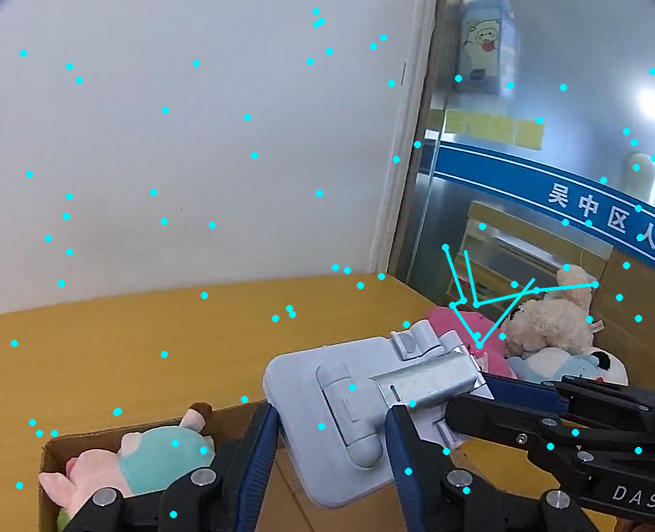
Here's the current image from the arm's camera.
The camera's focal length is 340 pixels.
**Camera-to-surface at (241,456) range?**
8.0 cm.

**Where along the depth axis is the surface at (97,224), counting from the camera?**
60.5 cm.

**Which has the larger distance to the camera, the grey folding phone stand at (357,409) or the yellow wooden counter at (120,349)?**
The yellow wooden counter.

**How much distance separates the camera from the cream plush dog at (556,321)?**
48.5 cm.

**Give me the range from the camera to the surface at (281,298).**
78.1 cm.

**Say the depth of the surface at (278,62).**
67.3 cm.

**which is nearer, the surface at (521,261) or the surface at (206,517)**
The surface at (206,517).

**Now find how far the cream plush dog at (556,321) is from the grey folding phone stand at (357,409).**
53.1 cm.

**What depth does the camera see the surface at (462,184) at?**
87.6 cm.

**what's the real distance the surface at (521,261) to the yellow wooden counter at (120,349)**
88.9 cm.

